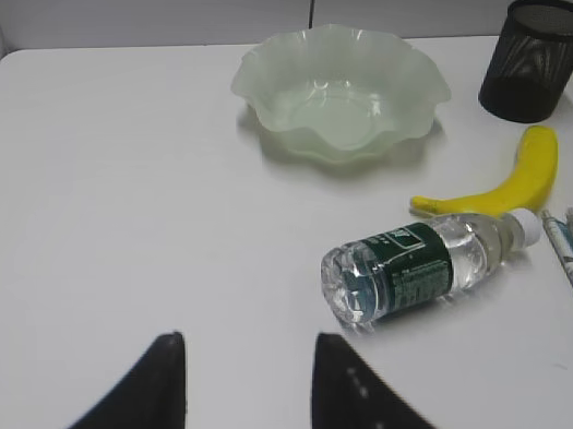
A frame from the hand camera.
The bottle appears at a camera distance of 14.2 in.
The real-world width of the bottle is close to 2.2 in.
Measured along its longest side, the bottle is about 7.1 in.
